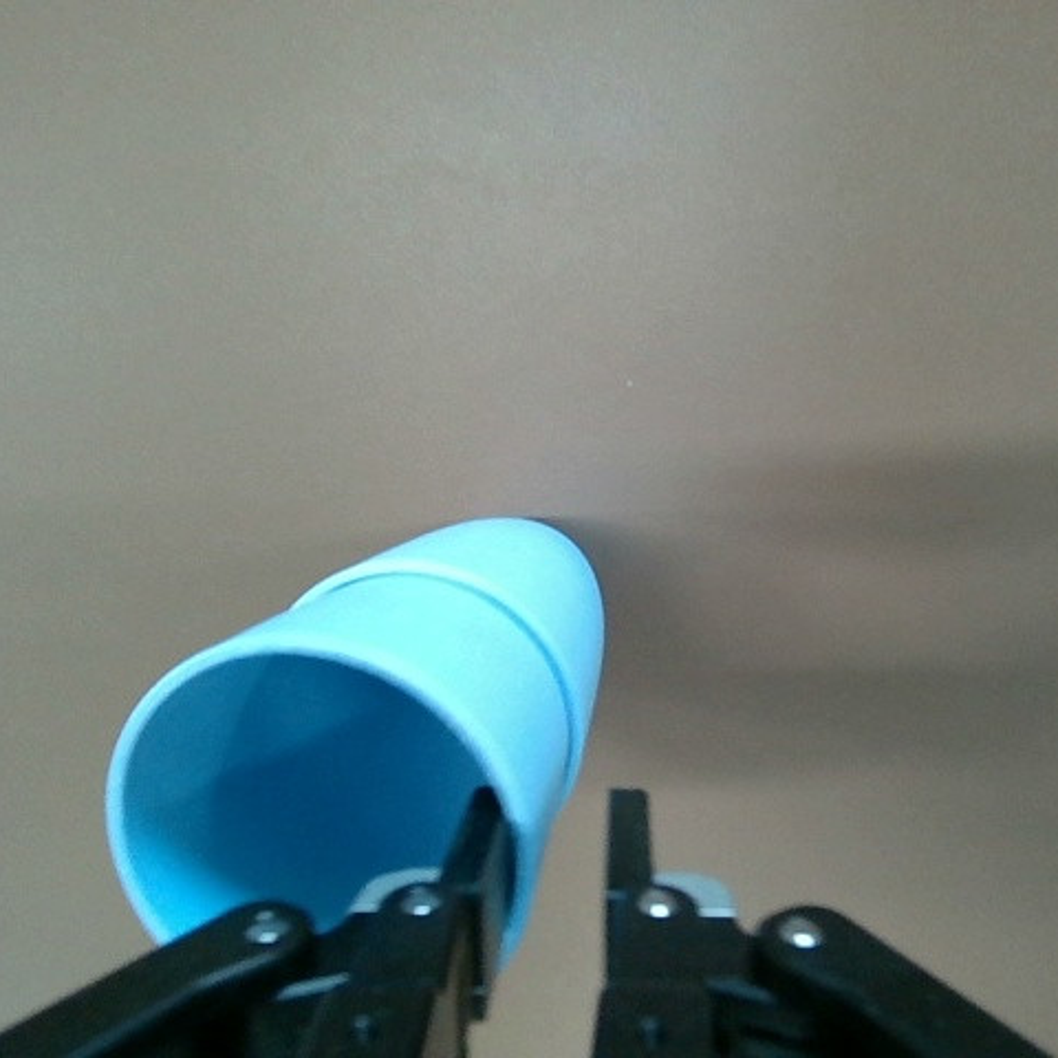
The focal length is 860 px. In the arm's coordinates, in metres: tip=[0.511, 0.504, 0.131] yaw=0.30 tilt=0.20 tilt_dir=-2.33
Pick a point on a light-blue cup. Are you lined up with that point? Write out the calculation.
Light-blue cup: at (303, 761)
Where the gripper would land: (564, 842)
Error right in the image ≈ -0.070 m
Error up in the image ≈ -0.002 m
Image right, in the arm's axes = (cos(yaw), sin(yaw)) = (cos(0.30), sin(0.30)) = (0.955, 0.296)
Image up, in the arm's axes = (-sin(yaw), cos(yaw)) = (-0.296, 0.955)
Move = error right × image right + error up × image up = -0.070 × (0.955, 0.296) + (-0.002) × (-0.296, 0.955) = (-0.066, -0.023) m
Goal = tip + move = (0.511, 0.504) + (-0.066, -0.023) = (0.445, 0.481) m
Length of the move = √((-0.066)² + (-0.023)²) = 0.070 m
Lined up (within 0.02 m)? 0.070 ≥ 0.02, so no
